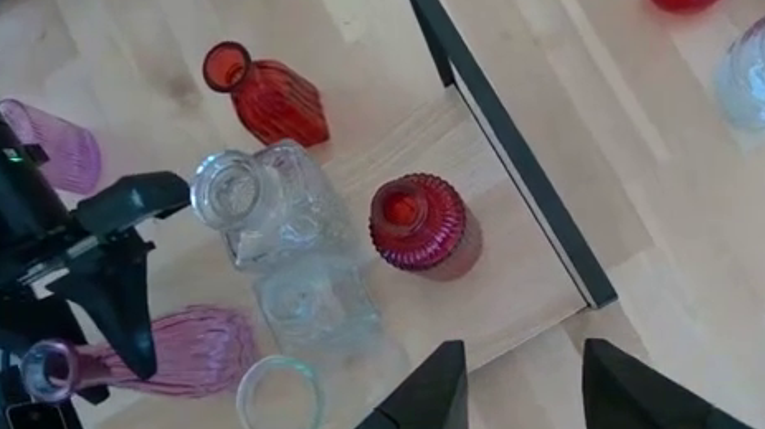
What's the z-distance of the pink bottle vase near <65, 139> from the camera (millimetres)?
476 millimetres
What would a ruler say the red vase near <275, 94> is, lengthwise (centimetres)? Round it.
11 centimetres
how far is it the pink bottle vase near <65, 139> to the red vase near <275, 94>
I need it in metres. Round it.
0.23 metres
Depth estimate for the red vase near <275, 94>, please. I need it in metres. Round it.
0.41 metres
